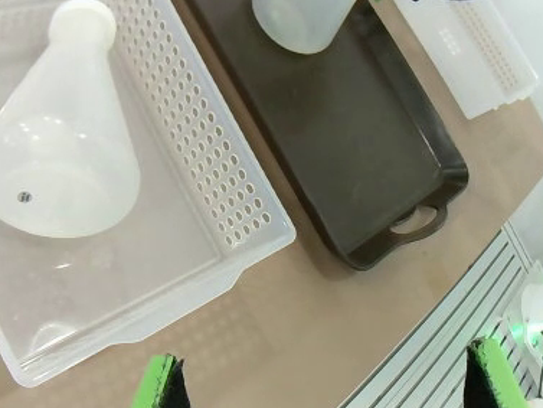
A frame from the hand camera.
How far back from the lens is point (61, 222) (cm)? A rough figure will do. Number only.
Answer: 31
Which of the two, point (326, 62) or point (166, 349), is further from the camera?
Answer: point (326, 62)
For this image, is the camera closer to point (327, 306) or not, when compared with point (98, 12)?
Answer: No.
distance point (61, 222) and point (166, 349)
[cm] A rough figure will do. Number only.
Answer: 12
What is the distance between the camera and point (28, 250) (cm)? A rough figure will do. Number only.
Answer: 33
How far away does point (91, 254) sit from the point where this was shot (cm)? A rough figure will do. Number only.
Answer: 35
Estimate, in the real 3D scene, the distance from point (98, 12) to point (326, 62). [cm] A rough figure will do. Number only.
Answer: 29
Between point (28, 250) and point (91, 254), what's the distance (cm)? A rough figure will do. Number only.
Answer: 5
